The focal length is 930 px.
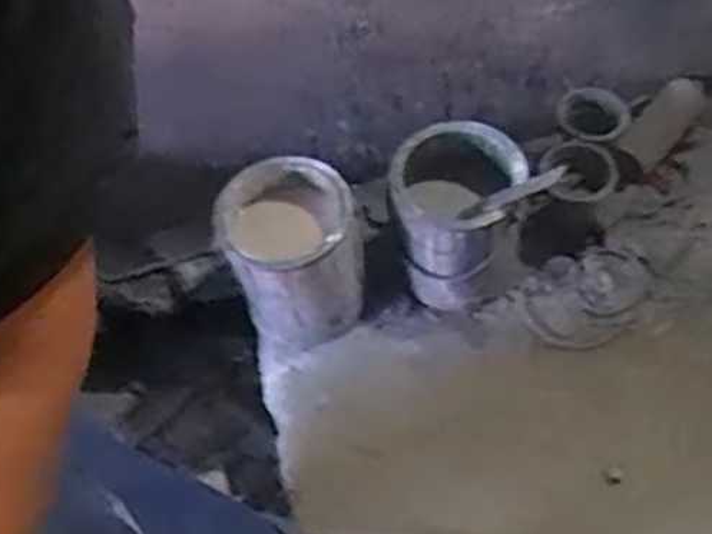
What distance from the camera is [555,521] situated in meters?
1.217

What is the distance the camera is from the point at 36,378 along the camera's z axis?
11.66 inches

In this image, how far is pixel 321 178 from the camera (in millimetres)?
1236

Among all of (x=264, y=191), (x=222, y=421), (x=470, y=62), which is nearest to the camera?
(x=264, y=191)

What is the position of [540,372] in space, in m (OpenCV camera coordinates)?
(0.264, 0.152, 1.308)

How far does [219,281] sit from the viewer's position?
140.5 centimetres

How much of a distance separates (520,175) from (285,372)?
0.429 meters

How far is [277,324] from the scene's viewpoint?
1274 mm

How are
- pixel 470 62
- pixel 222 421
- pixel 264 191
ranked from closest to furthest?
pixel 264 191 → pixel 470 62 → pixel 222 421

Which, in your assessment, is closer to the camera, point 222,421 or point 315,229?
point 315,229

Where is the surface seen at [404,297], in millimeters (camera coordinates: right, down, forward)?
(71, 44, 1346)

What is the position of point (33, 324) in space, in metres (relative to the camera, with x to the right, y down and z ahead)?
(-0.099, 0.018, 0.293)

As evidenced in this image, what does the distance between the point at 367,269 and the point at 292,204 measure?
0.187 meters

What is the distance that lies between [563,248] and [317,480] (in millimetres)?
490

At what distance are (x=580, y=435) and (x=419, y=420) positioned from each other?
0.770ft

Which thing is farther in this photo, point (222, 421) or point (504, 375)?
point (222, 421)

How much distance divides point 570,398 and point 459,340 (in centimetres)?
18.0

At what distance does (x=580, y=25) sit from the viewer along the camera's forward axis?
1250 millimetres

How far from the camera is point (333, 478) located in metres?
1.224

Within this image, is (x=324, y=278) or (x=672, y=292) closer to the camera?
(x=324, y=278)

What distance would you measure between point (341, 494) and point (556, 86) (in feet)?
2.150

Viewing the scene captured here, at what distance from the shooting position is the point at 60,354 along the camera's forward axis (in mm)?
304

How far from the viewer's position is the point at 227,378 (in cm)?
152.9
